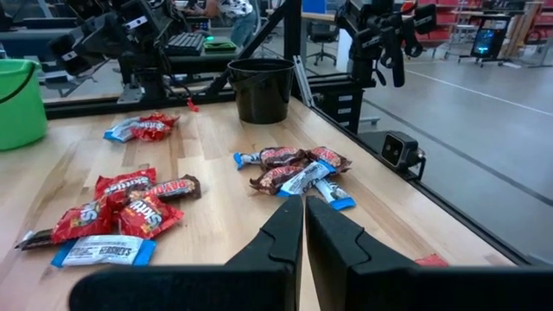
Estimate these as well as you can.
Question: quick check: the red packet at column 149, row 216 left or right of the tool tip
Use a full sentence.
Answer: To line up with the red packet at column 149, row 216, the gripper must shift left.

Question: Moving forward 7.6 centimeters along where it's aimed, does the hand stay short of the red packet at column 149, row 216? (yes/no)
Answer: yes

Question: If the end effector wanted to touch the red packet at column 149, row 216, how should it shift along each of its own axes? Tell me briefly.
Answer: Go 15.9 centimeters left, 11.5 centimeters down and 17.8 centimeters forward.

